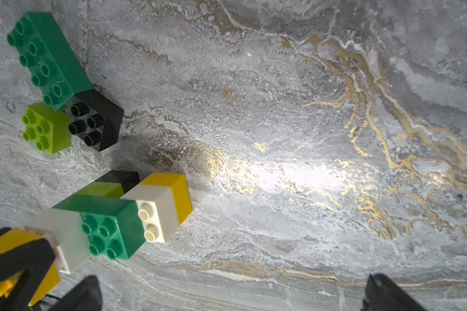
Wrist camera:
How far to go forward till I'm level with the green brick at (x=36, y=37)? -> 14.9 centimetres.
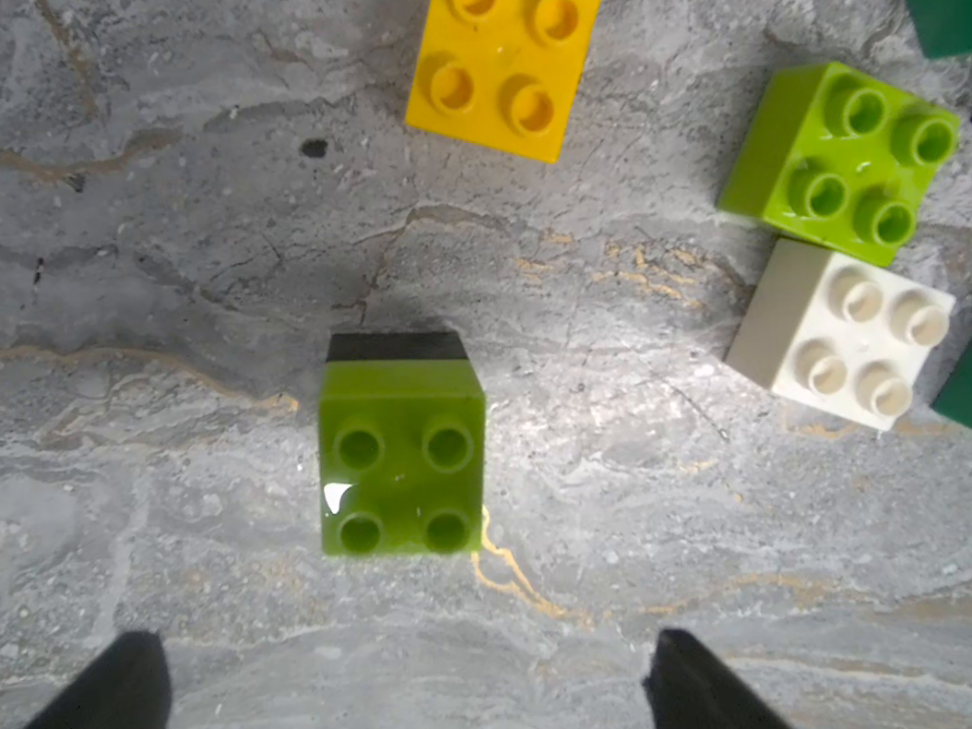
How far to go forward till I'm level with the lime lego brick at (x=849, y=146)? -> 6.8 centimetres.
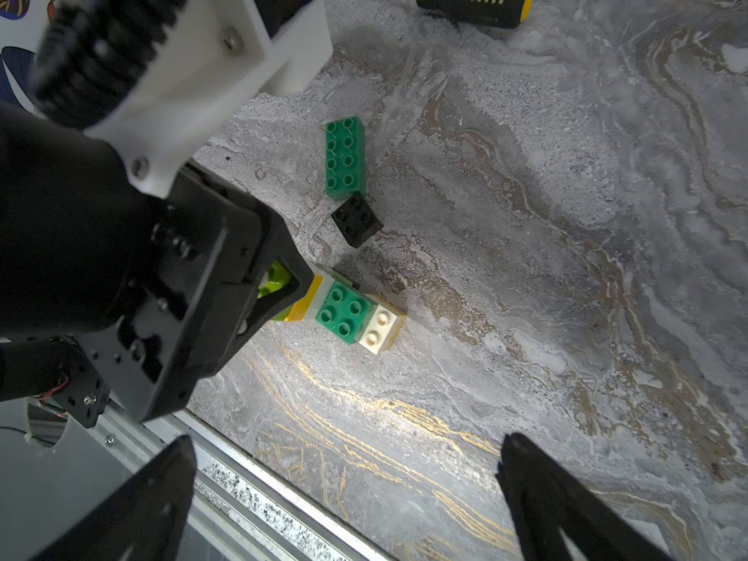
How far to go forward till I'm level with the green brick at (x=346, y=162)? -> 22.7 centimetres.
